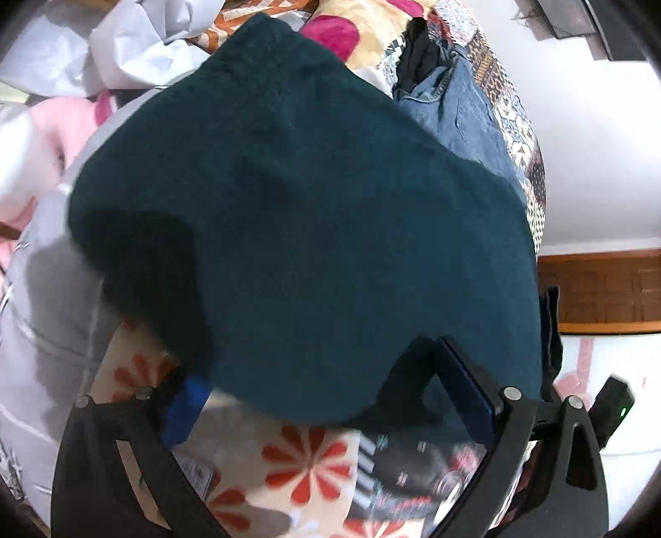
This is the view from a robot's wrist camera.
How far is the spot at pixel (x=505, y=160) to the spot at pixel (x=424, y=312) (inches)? 15.6 inches.
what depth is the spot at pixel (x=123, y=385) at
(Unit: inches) 3.1 inches.
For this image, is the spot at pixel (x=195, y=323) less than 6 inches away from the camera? Yes.
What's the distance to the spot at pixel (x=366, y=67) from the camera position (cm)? 18.5 centimeters.
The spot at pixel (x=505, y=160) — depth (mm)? 337 millimeters.
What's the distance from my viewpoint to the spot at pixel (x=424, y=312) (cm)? 11.1 centimeters.
